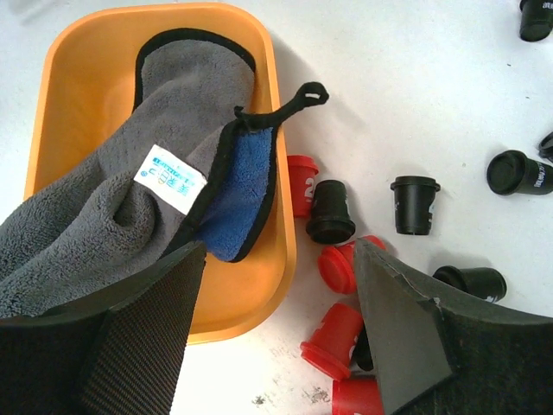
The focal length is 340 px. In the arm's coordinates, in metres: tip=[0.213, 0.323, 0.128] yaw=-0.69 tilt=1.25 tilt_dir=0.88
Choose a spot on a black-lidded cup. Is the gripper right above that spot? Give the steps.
Black-lidded cup: at (413, 190)
Going straight down, the gripper lands at: (272, 285)
Error right in the image ≈ 0.104 m
Error up in the image ≈ 0.067 m
Image right, in the arm's axes = (cos(yaw), sin(yaw)) = (cos(-0.69), sin(-0.69)) = (0.771, -0.637)
Image up, in the arm's axes = (-sin(yaw), cos(yaw)) = (0.637, 0.771)
Move = error right * image right + error up * image up = 0.104 * (0.771, -0.637) + 0.067 * (0.637, 0.771) = (0.123, -0.015) m
Goal = tip + move = (0.213, 0.323) + (0.123, -0.015) = (0.336, 0.308) m
Length of the move = sqrt(0.123^2 + (-0.015)^2) = 0.124 m
Lined up (within 0.02 m)? 0.124 >= 0.02, so no
